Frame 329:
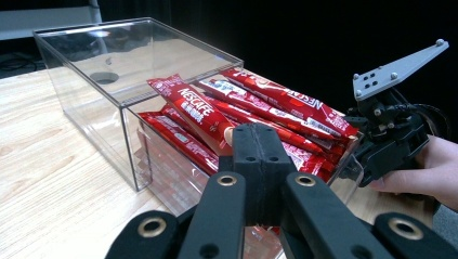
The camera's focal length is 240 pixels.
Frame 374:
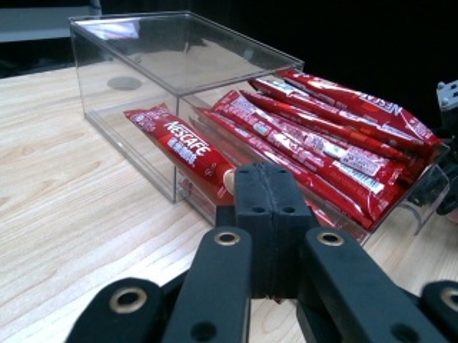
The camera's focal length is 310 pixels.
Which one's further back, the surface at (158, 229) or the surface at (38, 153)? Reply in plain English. My answer is the surface at (38, 153).
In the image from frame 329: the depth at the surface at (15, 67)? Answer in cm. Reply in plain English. That's 148.1cm.
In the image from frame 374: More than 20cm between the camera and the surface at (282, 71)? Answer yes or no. yes
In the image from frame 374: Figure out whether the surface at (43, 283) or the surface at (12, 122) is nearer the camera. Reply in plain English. The surface at (43, 283) is the nearer one.
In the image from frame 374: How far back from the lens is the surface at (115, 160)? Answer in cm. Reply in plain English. The depth is 32.1cm.
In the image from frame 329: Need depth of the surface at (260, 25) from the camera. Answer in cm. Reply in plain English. I'd estimate 71.1cm.
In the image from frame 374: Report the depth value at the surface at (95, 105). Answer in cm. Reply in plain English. Its depth is about 33.4cm.
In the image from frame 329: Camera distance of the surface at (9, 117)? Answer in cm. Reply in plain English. Approximately 30.7cm.
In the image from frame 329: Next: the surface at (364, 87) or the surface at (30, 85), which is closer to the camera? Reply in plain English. I'd say the surface at (364, 87).
